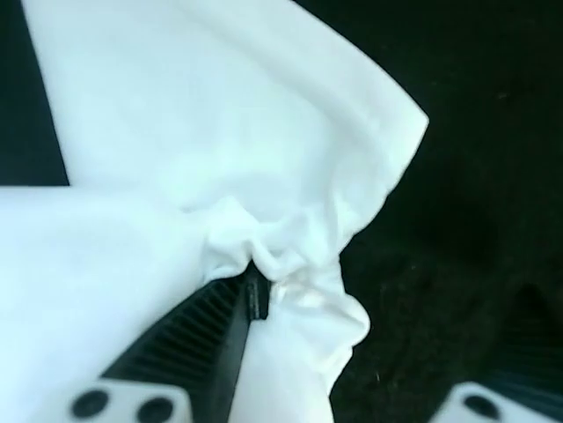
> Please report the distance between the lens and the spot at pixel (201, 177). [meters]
0.133 meters
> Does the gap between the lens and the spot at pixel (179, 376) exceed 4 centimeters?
yes
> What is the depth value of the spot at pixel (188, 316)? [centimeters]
10.2 centimeters
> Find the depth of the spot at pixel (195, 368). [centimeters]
8.8 centimeters
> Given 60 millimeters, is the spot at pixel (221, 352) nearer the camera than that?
no
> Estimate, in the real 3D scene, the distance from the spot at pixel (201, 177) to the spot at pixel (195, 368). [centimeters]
6.5 centimeters
